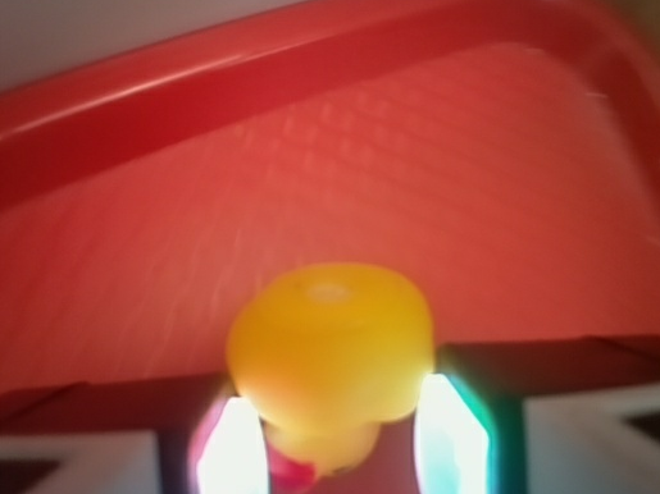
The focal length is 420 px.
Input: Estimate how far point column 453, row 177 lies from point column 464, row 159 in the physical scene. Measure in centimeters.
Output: About 0.7 centimeters.
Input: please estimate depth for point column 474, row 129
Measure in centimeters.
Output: About 12.0 centimeters.
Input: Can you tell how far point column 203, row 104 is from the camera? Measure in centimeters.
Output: About 9.6 centimeters.
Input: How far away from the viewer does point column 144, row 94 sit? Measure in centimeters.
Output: About 8.7 centimeters.
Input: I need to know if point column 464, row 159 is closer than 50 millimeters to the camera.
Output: No.
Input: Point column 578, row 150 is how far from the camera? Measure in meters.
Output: About 0.128 meters.
